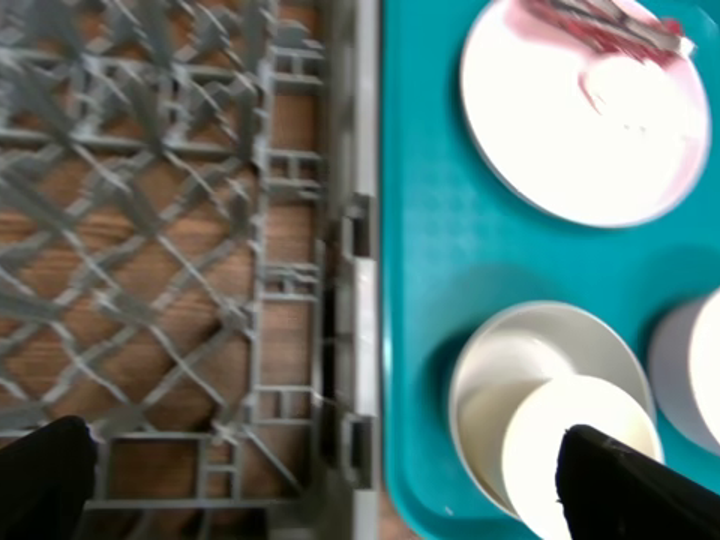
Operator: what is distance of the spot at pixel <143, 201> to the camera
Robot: 0.227 metres.
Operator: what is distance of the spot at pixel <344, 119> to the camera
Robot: 0.248 metres.
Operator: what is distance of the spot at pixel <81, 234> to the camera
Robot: 0.279 metres.
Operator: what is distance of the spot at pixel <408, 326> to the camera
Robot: 0.313 metres.
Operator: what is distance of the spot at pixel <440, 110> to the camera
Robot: 0.347 metres.
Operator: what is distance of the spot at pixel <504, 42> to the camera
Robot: 0.358 metres.
